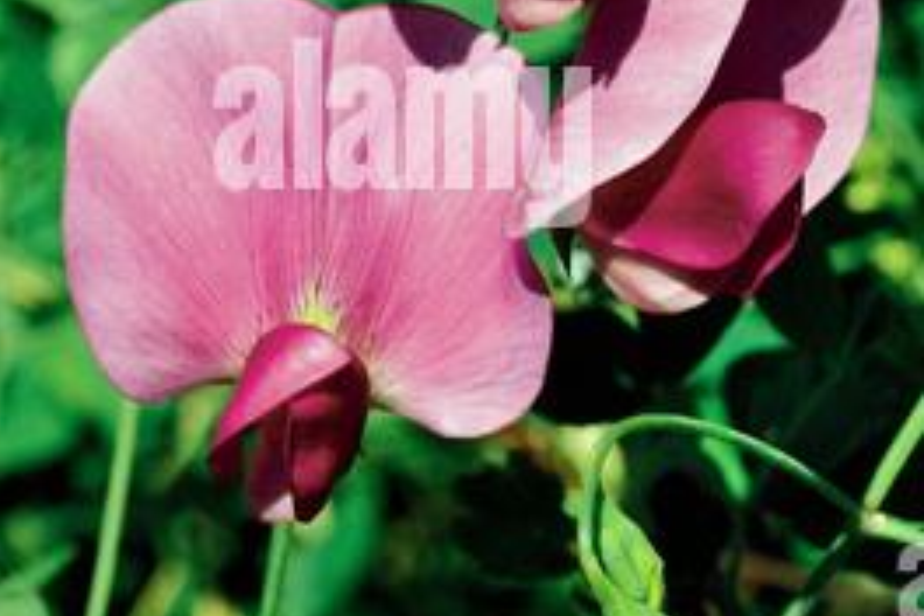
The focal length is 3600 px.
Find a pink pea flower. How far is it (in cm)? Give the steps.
Position in the image: (295, 236)
Edges: (134, 33), (456, 432)
Apparent size = sqrt((456 - 134)**2 + (432 - 33)**2) = 513 px
Actual size ~ 2.6 cm
Depth = focal length * actual size / apparent size = 3600 * 2.6 / 513 = 18.2 cm
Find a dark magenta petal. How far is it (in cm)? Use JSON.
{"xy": [810, 29], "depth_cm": 18.6}
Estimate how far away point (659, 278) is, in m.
0.18
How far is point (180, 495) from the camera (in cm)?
28.3
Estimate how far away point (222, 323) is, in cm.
18.7
